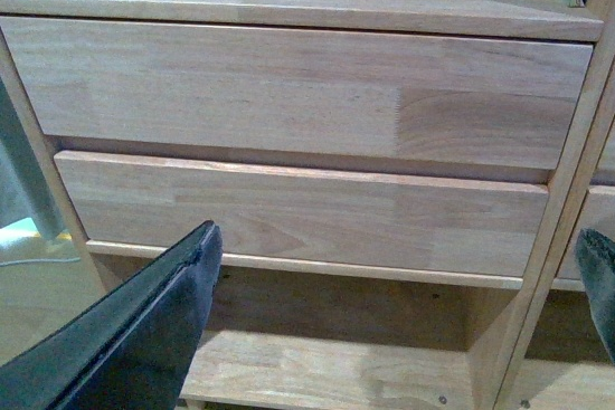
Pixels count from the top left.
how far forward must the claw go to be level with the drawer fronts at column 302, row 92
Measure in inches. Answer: 12.7 inches
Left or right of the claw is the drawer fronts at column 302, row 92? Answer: Left
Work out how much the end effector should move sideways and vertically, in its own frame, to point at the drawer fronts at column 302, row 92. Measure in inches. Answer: Left: 2.4 inches / down: 3.9 inches
